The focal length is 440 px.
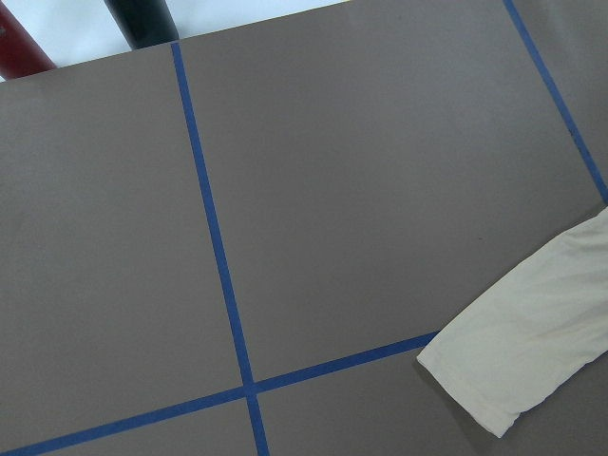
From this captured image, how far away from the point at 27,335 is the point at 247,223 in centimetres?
23.6

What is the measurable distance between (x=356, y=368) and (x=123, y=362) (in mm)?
218

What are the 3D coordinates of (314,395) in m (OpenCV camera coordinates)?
(0.010, 0.151, 0.405)

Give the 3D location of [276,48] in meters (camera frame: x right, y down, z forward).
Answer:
(-0.032, -0.211, 0.512)

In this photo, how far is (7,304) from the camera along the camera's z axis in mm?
431

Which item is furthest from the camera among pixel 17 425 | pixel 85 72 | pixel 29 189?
pixel 85 72

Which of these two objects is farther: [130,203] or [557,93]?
[557,93]

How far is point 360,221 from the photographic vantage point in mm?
452

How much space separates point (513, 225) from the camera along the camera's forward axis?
1.472ft

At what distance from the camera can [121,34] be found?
0.633 metres

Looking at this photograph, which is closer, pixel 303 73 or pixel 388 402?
pixel 388 402

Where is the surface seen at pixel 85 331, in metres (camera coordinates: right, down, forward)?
(-0.210, 0.096, 0.423)

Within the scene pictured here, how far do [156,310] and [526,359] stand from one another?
35.3 cm

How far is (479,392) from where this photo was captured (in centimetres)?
39.9

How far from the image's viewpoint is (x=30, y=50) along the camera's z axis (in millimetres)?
565

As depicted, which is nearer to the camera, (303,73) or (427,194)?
(427,194)

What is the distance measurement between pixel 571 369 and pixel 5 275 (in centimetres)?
55.3

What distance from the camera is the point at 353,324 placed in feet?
1.387

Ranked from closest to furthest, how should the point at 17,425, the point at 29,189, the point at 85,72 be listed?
1. the point at 17,425
2. the point at 29,189
3. the point at 85,72

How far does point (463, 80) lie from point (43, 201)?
0.474 meters

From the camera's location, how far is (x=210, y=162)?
0.472 metres

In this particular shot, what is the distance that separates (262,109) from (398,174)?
0.542ft

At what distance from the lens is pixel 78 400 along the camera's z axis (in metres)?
0.406
